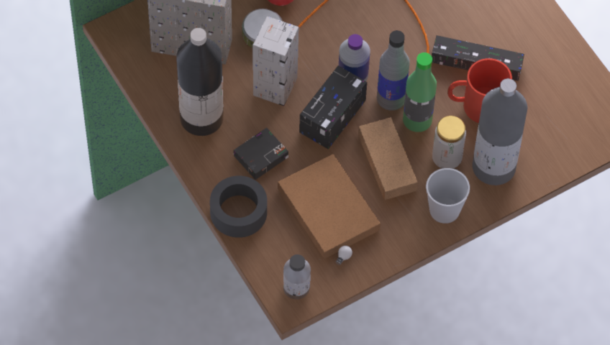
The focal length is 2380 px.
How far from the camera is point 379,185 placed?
4743mm

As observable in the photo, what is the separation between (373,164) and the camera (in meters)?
4.74

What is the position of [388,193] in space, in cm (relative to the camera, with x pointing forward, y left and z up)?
(472.0, -16.6, -4.2)

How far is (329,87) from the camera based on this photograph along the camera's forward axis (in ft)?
15.68

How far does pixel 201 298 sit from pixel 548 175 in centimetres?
105.5

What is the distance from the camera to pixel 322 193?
15.452 feet

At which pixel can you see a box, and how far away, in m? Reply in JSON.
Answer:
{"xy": [388, 158], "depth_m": 4.744}

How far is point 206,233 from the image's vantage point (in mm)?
5566

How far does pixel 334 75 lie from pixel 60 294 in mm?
1043

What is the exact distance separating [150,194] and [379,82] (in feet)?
3.30

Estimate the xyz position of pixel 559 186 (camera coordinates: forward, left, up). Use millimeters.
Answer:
(4761, -508, -28)

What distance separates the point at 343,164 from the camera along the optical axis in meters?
4.78

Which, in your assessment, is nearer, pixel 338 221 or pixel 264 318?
pixel 338 221

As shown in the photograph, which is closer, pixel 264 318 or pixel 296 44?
pixel 296 44

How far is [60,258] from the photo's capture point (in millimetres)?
5527

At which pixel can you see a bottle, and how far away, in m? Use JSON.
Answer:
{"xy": [355, 56], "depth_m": 4.782}

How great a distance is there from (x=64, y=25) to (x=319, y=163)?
1.30 m

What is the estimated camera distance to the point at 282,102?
483.0cm

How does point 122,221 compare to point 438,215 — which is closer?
point 438,215
